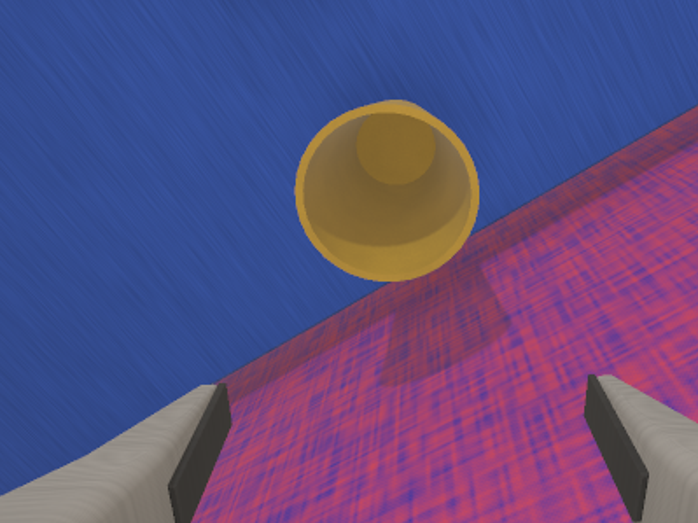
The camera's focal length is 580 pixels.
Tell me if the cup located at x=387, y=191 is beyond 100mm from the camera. yes
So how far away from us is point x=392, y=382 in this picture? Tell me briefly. 285mm or so.
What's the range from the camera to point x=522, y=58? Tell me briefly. Close to 280mm.
